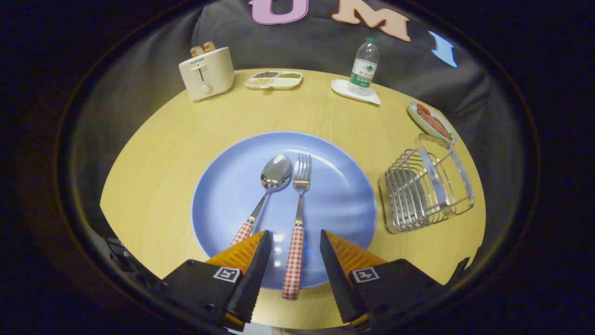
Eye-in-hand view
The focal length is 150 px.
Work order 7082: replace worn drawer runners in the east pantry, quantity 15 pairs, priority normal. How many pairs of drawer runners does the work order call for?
15 pairs
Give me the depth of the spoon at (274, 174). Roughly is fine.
Around 18 centimeters
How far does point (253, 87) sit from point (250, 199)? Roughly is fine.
Around 35 centimeters
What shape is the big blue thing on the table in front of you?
Round
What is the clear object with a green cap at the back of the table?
A plastic bottle
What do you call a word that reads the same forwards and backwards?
A palindrome
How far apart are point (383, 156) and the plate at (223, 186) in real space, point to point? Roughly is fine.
Around 25 centimeters
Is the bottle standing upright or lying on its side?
Standing upright
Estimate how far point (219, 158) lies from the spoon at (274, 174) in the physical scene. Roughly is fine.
Around 8 centimeters
